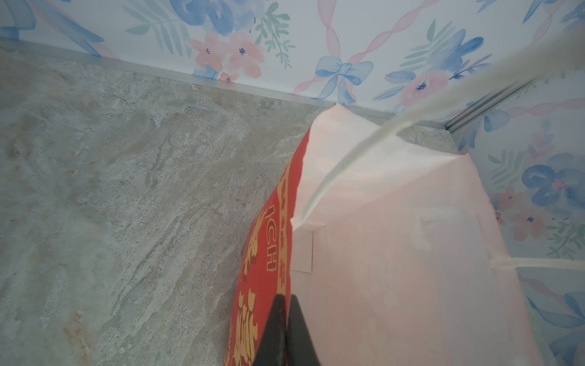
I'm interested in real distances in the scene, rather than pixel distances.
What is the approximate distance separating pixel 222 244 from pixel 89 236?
173 mm

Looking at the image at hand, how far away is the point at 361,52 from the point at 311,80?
0.406 ft

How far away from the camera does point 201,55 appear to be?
0.415 m

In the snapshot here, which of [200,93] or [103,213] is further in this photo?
[200,93]

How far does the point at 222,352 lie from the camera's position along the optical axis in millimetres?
276

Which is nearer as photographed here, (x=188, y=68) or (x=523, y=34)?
(x=188, y=68)

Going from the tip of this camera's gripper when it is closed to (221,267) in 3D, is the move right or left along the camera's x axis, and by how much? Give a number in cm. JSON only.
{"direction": "left", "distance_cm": 10.1}

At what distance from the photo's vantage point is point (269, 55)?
437 millimetres

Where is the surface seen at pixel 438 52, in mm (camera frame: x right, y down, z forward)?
(357, -300, 484)

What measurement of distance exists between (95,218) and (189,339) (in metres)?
0.201

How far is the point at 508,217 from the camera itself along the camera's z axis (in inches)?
23.89

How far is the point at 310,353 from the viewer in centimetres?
6.2

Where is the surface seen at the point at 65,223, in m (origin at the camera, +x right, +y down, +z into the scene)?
(-0.295, 0.043, 0.271)

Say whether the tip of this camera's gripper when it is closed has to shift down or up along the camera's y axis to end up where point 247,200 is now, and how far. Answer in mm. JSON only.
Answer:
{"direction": "up", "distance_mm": 30}

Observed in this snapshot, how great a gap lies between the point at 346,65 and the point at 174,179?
17.26 inches

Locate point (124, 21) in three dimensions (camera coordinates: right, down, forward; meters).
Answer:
(-0.279, -0.266, 0.349)

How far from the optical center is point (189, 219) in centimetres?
32.4

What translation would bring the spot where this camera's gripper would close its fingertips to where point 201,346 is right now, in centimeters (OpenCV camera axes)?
(-11.4, 14.6, 17.8)

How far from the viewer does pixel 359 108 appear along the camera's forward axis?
0.592 meters

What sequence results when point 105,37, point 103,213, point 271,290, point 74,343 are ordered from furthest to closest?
point 105,37, point 103,213, point 74,343, point 271,290

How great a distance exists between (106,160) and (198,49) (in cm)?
25.6

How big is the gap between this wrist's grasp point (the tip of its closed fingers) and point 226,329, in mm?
249

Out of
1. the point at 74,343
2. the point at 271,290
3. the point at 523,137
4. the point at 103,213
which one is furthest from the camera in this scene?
the point at 523,137

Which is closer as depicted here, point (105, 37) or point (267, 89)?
point (105, 37)

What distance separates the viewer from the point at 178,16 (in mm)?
354

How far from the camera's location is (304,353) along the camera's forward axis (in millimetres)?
62

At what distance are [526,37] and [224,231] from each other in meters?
0.782
